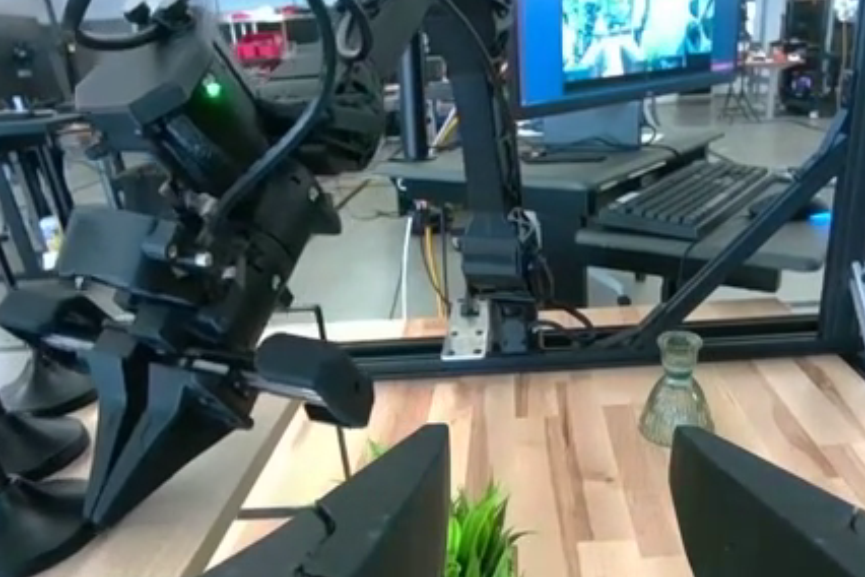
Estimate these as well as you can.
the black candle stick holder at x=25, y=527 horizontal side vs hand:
left
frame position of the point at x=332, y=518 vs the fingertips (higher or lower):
lower
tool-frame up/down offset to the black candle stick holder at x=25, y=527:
down: 12.3 centimeters
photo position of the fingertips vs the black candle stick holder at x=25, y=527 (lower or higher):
higher
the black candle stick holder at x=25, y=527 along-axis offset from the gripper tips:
14.6 centimeters
